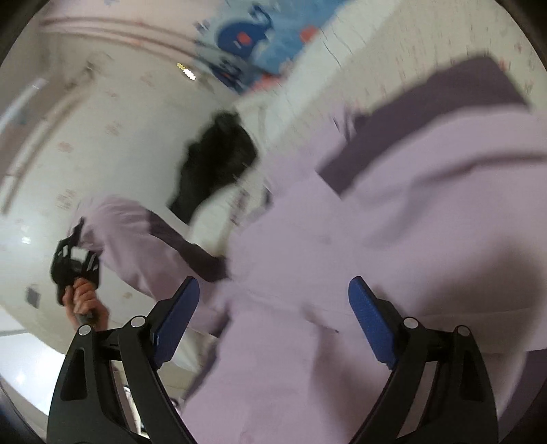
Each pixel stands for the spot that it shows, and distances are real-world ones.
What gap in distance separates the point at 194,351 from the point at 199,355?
23 mm

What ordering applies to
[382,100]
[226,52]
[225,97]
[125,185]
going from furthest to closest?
[225,97], [125,185], [226,52], [382,100]

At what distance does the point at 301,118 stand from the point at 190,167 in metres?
0.481

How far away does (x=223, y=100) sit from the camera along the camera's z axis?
1097 mm

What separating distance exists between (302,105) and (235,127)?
32.7 cm

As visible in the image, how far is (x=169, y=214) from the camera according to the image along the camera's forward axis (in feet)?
3.207

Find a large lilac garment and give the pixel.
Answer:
(393,239)

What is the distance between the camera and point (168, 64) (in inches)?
33.90

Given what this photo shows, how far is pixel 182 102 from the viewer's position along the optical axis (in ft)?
3.731

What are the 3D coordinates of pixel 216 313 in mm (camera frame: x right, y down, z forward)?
(-109, 174, 369)

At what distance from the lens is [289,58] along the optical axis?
2.313 feet

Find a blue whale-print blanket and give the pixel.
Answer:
[253,38]

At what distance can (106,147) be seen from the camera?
87.6 cm

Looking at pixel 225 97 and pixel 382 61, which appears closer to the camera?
pixel 382 61

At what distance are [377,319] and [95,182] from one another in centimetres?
124.8

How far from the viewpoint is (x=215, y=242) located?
64.2 cm

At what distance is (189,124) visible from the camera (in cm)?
117.5

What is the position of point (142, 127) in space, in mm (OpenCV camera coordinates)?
(-791, -575, 1009)

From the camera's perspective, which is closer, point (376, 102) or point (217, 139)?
point (376, 102)
